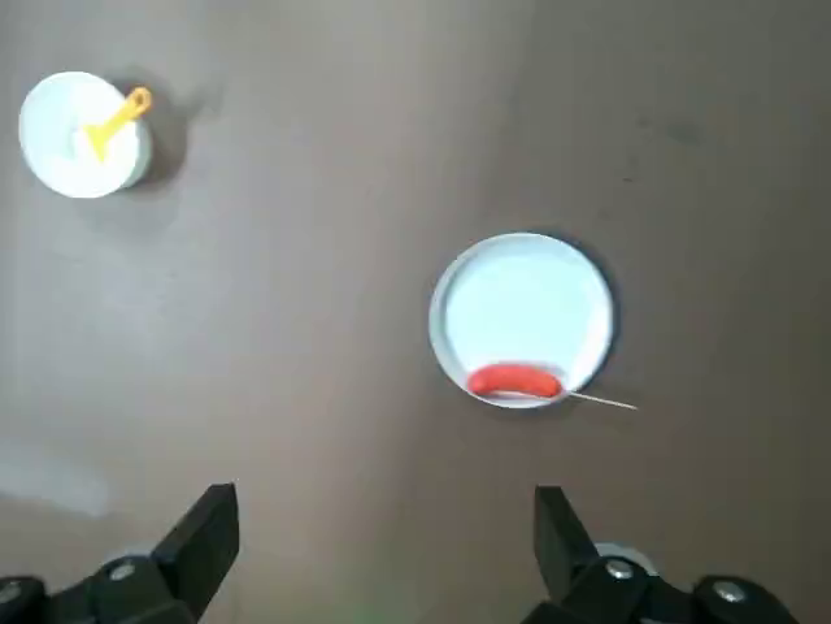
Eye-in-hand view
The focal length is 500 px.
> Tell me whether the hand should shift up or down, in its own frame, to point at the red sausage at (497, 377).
Go down.
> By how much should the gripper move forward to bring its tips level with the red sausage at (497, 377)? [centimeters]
36.1 cm forward.
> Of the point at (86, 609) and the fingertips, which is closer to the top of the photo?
The fingertips are closer to the top edge than the point at (86, 609).
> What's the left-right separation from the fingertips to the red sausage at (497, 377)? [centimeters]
Around 9.0 cm to the right.
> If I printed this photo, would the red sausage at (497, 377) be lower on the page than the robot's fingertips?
No.
